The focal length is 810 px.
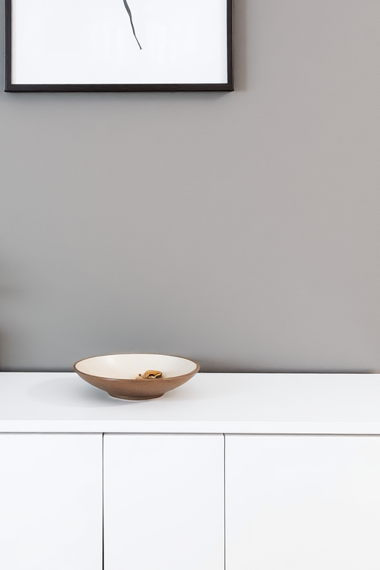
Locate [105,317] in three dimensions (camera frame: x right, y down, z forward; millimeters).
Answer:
(-200, 75, 1901)

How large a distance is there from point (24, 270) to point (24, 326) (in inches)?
5.2

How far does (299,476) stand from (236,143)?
2.47ft

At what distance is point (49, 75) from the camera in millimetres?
1808

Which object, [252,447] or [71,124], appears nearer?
[252,447]

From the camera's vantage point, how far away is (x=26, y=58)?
1798mm

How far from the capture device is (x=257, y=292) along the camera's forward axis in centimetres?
191

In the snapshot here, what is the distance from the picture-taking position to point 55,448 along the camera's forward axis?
155cm

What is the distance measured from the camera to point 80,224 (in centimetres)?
188

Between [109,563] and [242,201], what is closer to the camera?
[109,563]

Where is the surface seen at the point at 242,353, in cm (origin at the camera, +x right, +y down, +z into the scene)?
(12, 16, 193)

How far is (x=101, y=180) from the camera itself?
1.87m

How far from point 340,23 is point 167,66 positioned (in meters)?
0.41

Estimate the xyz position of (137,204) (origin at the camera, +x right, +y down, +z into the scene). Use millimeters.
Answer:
(-122, -188, 1876)

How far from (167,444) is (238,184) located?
0.64 meters

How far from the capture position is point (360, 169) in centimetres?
189

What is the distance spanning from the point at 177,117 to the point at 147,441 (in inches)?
29.5

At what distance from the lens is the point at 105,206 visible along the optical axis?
1.87m

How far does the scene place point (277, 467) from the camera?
1.58m

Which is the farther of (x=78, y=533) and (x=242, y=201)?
(x=242, y=201)

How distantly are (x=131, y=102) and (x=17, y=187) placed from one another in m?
0.33
